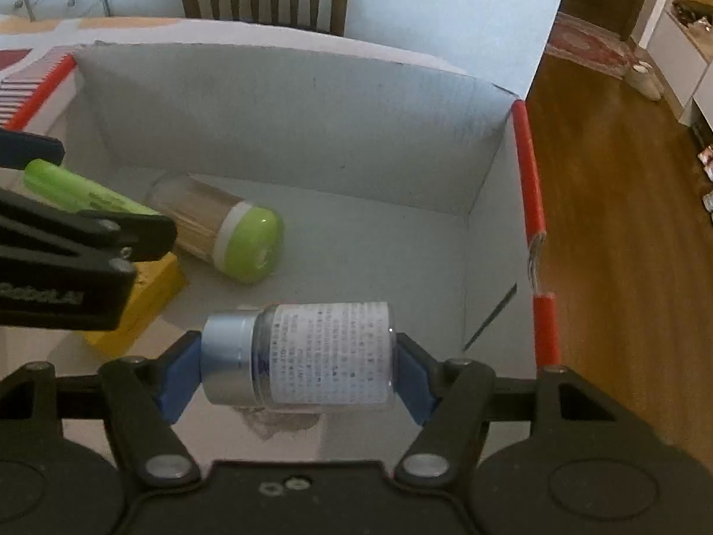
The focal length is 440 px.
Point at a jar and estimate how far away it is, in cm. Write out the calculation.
Position in the image: (293, 358)
Endpoints: (297, 304), (299, 411)
Span in the image = sqrt((299 - 297)^2 + (411 - 304)^2) = 107 px
Actual span ≈ 3.3 cm
Distance from the camera = focal length * actual span / span in the image = 440 * 3.3 / 107 = 13.6 cm
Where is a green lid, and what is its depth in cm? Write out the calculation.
Position in the image: (254, 229)
Endpoints: (238, 279), (260, 207)
Span in the image = sqrt((260 - 238)^2 + (279 - 207)^2) = 75 px
Actual span ≈ 4.2 cm
Distance from the camera = focal length * actual span / span in the image = 440 * 4.2 / 75 = 24.6 cm
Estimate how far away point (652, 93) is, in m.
1.639
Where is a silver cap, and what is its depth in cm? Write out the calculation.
Position in the image: (228, 332)
Endpoints: (229, 405), (231, 311)
Span in the image = sqrt((231 - 229)^2 + (405 - 311)^2) = 94 px
Actual span ≈ 2.9 cm
Distance from the camera = focal length * actual span / span in the image = 440 * 2.9 / 94 = 13.6 cm
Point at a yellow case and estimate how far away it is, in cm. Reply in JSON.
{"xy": [160, 279], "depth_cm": 23.8}
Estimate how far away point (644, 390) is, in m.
0.904
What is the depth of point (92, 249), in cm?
10.3
